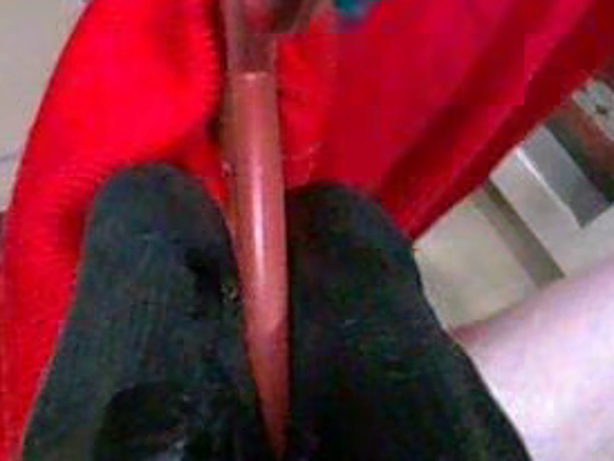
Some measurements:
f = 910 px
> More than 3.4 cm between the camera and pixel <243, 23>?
yep
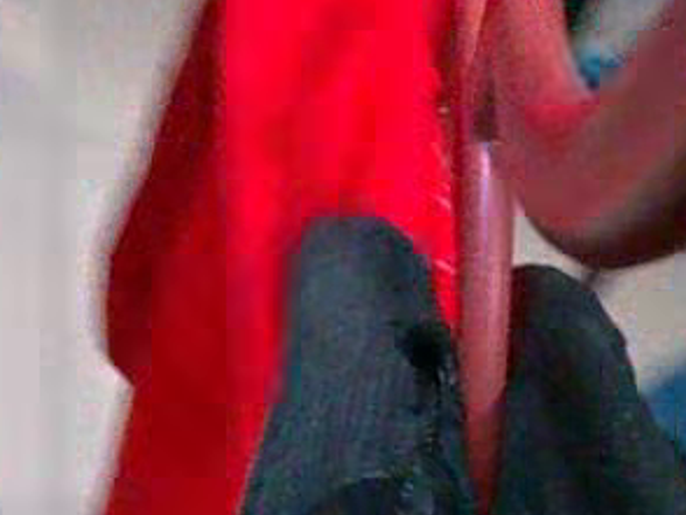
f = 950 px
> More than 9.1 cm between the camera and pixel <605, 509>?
nope
